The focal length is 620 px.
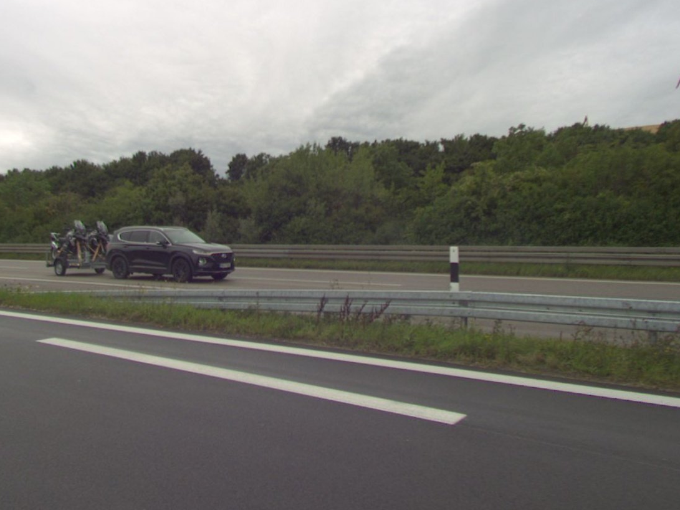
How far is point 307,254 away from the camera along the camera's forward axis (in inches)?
986

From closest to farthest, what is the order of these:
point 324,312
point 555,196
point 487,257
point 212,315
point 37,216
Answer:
point 324,312, point 212,315, point 487,257, point 555,196, point 37,216

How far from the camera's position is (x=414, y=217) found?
3076cm

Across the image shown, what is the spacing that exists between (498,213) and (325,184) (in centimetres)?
1243

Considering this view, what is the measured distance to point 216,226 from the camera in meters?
29.4

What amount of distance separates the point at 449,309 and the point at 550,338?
122cm

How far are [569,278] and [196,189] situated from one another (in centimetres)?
2107

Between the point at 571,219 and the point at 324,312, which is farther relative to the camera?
the point at 571,219

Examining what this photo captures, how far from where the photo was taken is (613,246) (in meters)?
20.0

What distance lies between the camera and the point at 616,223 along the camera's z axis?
22181 mm

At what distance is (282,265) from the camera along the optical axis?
83.4 feet

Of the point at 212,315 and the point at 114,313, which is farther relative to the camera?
the point at 114,313

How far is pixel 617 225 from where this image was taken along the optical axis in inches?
879

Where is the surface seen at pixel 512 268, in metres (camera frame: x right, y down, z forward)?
(5.45, 0.40, 21.11)

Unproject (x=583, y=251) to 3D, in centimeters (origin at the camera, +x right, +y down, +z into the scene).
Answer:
(735, -14, 2042)

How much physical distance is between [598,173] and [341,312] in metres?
18.8

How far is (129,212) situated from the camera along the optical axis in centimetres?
3448

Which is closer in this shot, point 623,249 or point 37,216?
point 623,249

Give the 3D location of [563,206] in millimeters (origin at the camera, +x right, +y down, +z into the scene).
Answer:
(7663, -1683, 23085)

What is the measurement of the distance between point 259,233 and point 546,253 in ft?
41.4

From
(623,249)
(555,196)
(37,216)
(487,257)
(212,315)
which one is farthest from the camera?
(37,216)

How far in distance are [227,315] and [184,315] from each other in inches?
31.4

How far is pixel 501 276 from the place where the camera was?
811 inches
